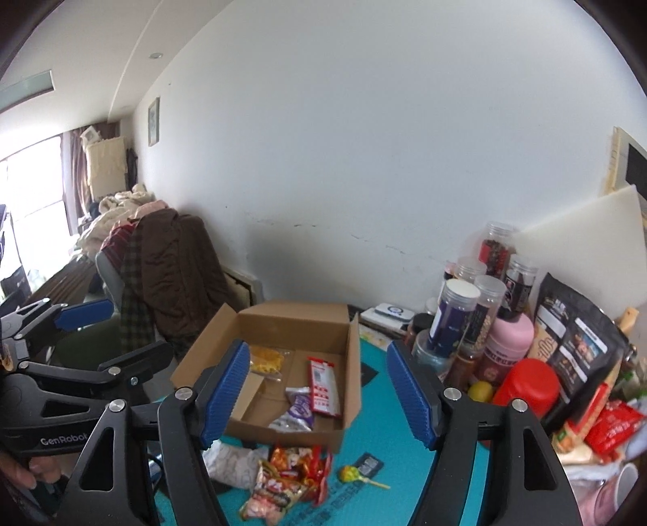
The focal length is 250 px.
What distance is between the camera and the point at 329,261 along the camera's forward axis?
71.8 centimetres

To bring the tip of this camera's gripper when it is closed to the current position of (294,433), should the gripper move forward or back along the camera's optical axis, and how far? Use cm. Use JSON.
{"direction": "forward", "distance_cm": 13.7}

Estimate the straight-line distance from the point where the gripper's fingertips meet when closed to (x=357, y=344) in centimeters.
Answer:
25.7

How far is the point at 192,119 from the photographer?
95.9 cm

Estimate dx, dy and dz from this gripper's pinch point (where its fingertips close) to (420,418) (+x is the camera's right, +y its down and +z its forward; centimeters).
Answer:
(3.5, 1.4, -5.7)

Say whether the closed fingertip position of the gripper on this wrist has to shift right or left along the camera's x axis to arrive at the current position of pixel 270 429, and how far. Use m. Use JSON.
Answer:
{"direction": "left", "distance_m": 0.062}

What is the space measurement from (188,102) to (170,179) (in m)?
0.555

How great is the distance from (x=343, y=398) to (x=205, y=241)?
74.0 centimetres

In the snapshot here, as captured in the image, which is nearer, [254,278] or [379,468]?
[379,468]

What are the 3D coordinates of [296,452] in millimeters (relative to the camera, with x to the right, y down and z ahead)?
(-31, 236, 273)

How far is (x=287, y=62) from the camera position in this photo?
544mm

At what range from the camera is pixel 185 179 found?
1169 millimetres

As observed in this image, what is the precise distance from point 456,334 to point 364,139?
0.463m

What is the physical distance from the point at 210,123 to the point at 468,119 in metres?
1.003

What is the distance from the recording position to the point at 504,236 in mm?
357

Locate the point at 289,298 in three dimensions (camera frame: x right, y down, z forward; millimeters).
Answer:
(-110, 81, 902)

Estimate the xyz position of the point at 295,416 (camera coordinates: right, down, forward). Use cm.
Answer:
(-3.4, 20.3, 31.8)

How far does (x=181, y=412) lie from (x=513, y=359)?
1.558ft

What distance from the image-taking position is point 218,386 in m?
0.081

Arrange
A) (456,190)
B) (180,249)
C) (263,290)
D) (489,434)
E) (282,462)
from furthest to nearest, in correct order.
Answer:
(263,290) → (180,249) → (456,190) → (282,462) → (489,434)

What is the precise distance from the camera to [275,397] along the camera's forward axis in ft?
1.309

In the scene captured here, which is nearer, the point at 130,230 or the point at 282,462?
the point at 282,462

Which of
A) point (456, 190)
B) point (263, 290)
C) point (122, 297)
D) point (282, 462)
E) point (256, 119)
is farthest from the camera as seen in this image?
point (263, 290)

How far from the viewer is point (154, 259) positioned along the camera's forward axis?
0.688m

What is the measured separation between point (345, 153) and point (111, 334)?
1054 millimetres

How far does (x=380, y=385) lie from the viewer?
43.3 centimetres

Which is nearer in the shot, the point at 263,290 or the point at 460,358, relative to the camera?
the point at 460,358
